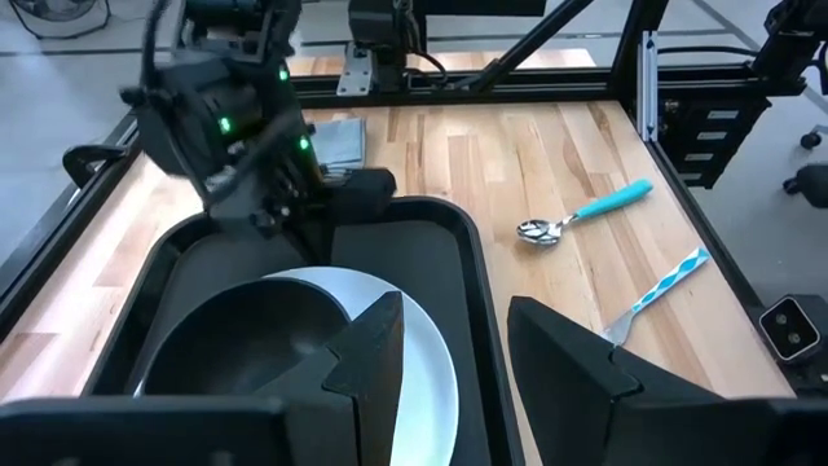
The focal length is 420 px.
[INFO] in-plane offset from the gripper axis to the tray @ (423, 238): left: 0.5 centimetres; down: 10.8 centimetres
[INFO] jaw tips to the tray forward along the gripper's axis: 34.6 centimetres
